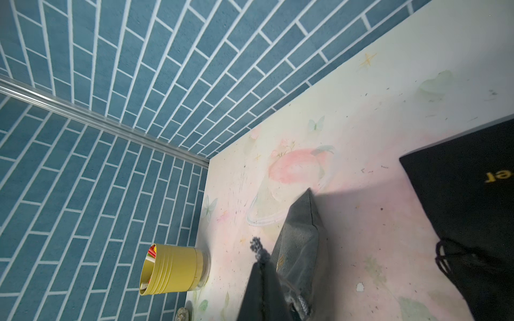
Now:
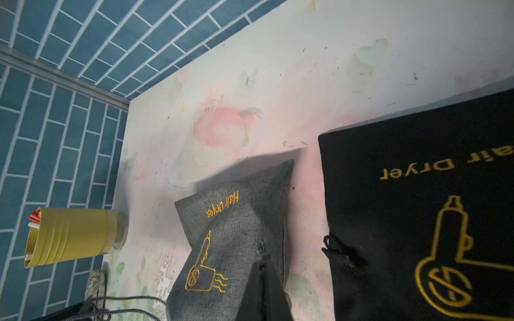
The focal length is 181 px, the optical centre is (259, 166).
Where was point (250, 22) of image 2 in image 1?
[310, 85]
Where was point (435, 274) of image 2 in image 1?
out of view
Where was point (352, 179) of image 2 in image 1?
[452, 188]
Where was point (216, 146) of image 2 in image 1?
[293, 183]
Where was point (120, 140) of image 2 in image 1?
[202, 190]
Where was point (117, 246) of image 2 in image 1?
[200, 284]
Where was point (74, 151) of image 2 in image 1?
[172, 201]
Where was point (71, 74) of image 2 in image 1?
[175, 145]
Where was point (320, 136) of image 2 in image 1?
[401, 158]
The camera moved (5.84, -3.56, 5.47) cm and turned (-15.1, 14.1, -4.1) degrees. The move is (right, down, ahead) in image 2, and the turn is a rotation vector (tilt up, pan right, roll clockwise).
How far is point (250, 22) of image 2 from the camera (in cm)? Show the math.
Match in image 1: (310, 85)
Lens distortion: small, but non-square pixels can throw off triangulation
Depth by eye ≈ 37.5 cm
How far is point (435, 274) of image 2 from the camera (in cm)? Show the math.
Match in image 1: out of view, so can't triangulate
Depth by eye ≈ 10.8 cm
